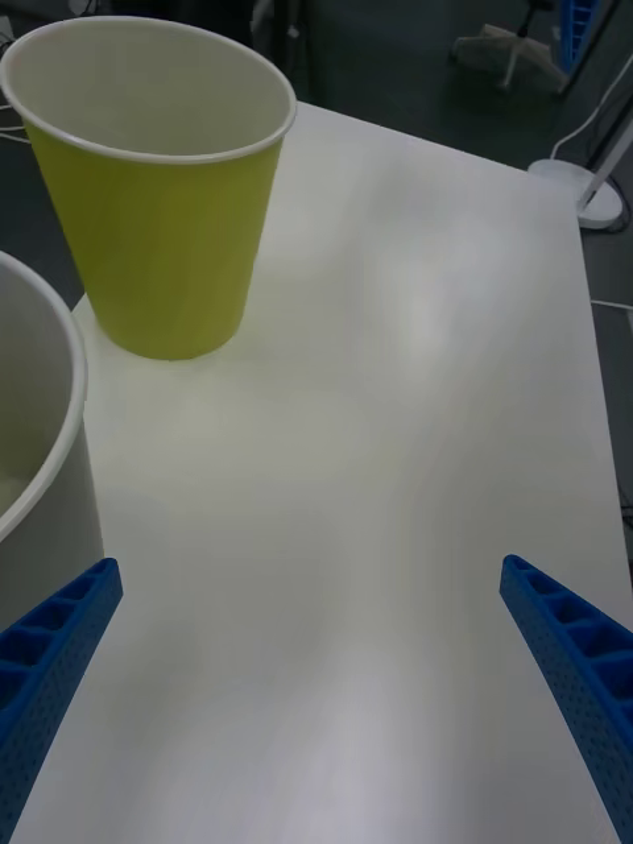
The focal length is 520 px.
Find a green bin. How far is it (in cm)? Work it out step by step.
Position in the image: (160, 223)
Edges: (59, 217), (293, 120)
Size in the image = √((293 − 59)² + (217 − 120)²) = 253 px
Real size ≈ 19.6 cm
Depth = focal length × real size ÷ size in the image = 520 × 19.6 ÷ 253 = 40.3 cm
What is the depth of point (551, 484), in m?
0.528
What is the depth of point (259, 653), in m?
0.391
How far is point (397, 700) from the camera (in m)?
0.390
